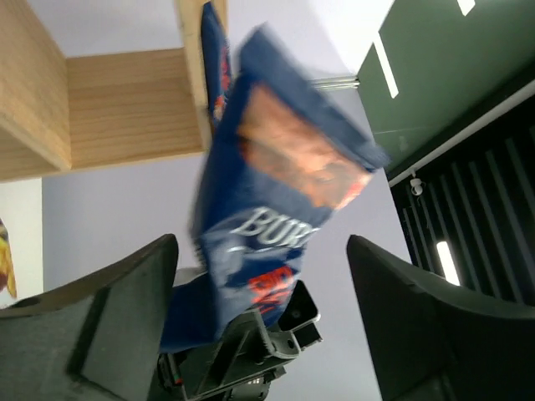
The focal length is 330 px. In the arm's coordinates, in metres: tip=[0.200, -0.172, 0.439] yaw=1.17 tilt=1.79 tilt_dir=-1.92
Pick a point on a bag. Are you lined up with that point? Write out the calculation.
Bag: at (244, 212)
Where the gripper would land if lowered straight down: (256, 247)
Gap right in the image ≈ -0.007 m
Gap up in the image ≈ -0.017 m (measured parallel to the ground, though from here the point appears above the landing spot)
Image right, in the arm's axes = (cos(yaw), sin(yaw)) = (cos(1.17), sin(1.17)) = (0.390, 0.921)
Image up, in the arm's axes = (-sin(yaw), cos(yaw)) = (-0.921, 0.390)
Move = gap right × image right + gap up × image up = -0.007 × (0.390, 0.921) + (-0.017) × (-0.921, 0.390) = (0.013, -0.013) m
Target = tip + move = (0.200, -0.172) + (0.013, -0.013) = (0.213, -0.185) m
Length of the move = √(0.013² + (-0.013)²) = 0.018 m
Lined up (within 0.02 m)? 0.018 < 0.02, so yes
